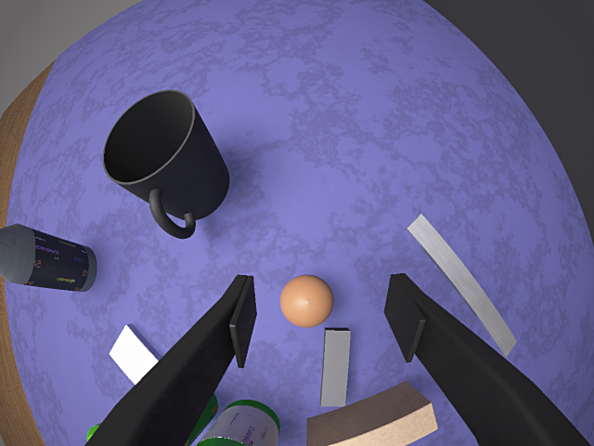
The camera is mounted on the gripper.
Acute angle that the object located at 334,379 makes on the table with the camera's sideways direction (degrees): 87
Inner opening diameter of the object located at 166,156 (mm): 85
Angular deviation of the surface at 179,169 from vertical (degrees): 0
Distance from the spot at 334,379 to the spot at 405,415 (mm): 69
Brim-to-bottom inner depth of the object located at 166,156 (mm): 100
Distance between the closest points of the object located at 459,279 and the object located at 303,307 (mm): 98
